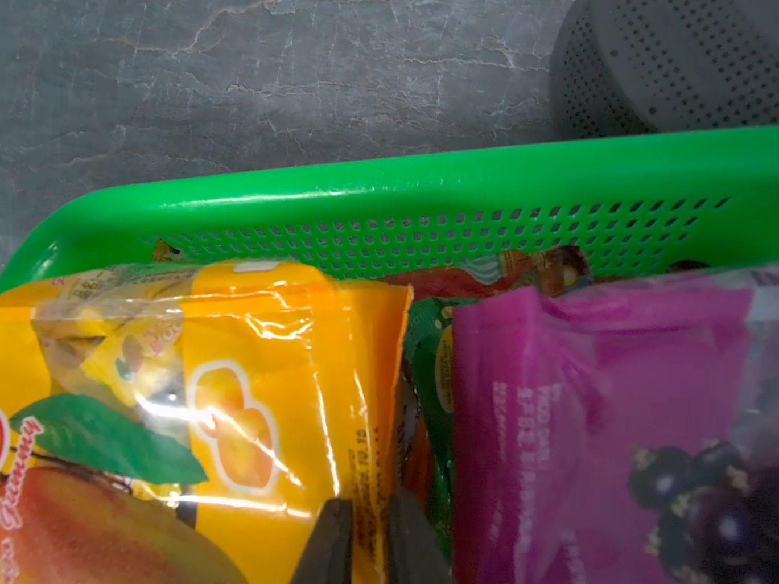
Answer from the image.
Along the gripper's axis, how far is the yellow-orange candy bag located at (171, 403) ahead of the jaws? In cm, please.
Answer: 1.9
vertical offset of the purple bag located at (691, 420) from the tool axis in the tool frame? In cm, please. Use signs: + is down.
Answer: -3.0
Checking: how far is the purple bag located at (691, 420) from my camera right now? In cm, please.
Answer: 8.4
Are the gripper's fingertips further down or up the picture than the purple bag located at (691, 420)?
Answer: down
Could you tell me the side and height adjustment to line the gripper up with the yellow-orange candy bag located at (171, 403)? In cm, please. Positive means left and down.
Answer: 5.5, -2.0
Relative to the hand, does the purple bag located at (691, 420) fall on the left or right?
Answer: right
